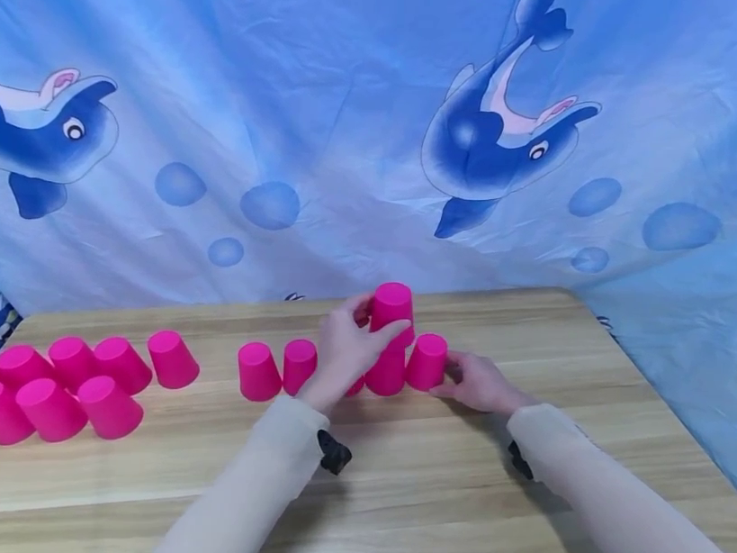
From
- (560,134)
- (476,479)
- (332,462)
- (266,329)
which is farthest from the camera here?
(266,329)

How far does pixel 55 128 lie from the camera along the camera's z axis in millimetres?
494

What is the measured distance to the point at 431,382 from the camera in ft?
2.005

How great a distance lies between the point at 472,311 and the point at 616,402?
259 millimetres

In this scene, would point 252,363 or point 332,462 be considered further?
point 252,363

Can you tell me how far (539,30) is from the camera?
1.553 feet

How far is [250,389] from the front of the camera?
1.883ft

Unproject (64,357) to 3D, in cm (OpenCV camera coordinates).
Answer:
(-41.0, 12.2, 53.8)

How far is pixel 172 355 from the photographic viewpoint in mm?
571

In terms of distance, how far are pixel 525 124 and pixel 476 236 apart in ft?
0.623

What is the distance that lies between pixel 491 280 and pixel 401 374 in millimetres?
297

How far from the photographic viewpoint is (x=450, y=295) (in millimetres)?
821

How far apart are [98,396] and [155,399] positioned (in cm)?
9.7

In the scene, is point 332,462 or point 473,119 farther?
point 473,119

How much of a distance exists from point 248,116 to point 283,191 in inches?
4.81

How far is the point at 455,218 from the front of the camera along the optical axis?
0.645 metres

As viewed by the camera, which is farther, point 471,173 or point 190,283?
point 190,283

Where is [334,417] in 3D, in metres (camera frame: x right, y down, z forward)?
(-0.047, 0.214, 0.567)

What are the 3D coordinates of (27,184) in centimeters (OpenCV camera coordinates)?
(-46.2, -13.9, 53.9)

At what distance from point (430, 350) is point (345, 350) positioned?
19.1cm

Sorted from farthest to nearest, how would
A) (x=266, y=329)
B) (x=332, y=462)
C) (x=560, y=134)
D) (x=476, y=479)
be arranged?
1. (x=266, y=329)
2. (x=560, y=134)
3. (x=476, y=479)
4. (x=332, y=462)

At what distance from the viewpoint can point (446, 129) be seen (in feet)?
1.786

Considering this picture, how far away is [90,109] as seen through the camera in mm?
494
